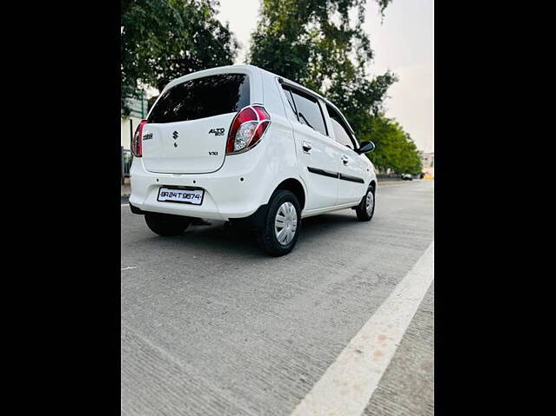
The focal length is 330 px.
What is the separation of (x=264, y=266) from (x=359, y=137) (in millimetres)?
2333

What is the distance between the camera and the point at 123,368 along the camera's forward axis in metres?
1.37

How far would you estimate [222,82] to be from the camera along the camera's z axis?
294 cm

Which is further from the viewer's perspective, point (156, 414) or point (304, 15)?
point (304, 15)

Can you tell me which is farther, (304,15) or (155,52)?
(304,15)

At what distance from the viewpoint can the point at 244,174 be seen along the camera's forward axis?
2.66 meters

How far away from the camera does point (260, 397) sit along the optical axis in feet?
3.92

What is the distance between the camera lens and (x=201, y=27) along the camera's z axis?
1257 centimetres

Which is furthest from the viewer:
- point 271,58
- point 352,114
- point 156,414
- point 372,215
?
point 271,58

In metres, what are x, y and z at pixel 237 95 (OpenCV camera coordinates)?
(-0.34, -0.96, 2.83)

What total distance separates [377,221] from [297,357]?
14.2 ft

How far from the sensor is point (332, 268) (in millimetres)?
2755

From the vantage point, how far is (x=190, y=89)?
3109 mm

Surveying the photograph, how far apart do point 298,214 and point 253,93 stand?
3.90ft

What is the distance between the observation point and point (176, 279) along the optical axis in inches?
95.2

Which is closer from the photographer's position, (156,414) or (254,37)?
(156,414)

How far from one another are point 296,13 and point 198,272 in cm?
1502

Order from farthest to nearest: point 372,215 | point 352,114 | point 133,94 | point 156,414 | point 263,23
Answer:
point 263,23 → point 133,94 → point 372,215 → point 352,114 → point 156,414

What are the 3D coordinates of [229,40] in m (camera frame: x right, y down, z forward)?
(-2.02, -6.95, 13.78)

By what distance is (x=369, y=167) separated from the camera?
488 cm

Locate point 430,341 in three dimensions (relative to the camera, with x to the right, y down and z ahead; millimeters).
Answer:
(729, 642, 1597)

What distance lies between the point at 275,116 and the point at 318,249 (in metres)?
1.39

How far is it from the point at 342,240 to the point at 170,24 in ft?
25.2
